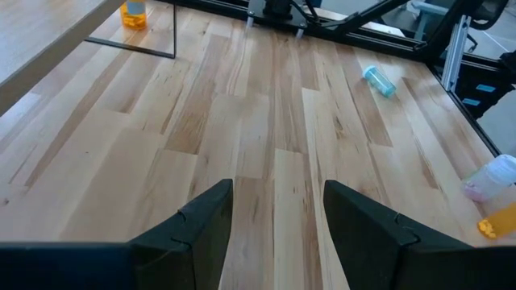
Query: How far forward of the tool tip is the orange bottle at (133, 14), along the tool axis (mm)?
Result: ~373 millimetres
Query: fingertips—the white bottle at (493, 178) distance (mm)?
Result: ~337 millimetres
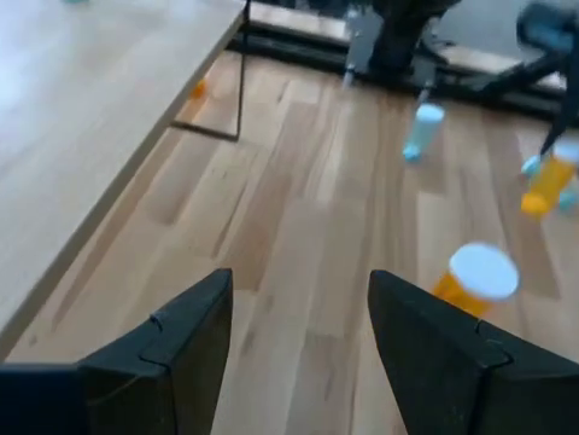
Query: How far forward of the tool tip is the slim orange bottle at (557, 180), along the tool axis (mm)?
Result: ~288 millimetres
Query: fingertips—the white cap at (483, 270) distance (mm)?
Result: ~220 millimetres
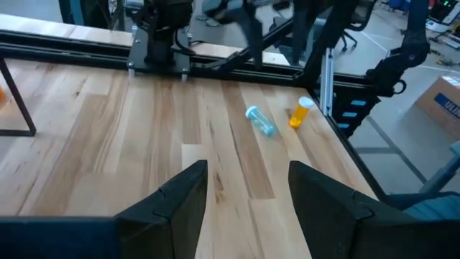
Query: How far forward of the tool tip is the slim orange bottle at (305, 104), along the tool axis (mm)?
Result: ~326 millimetres
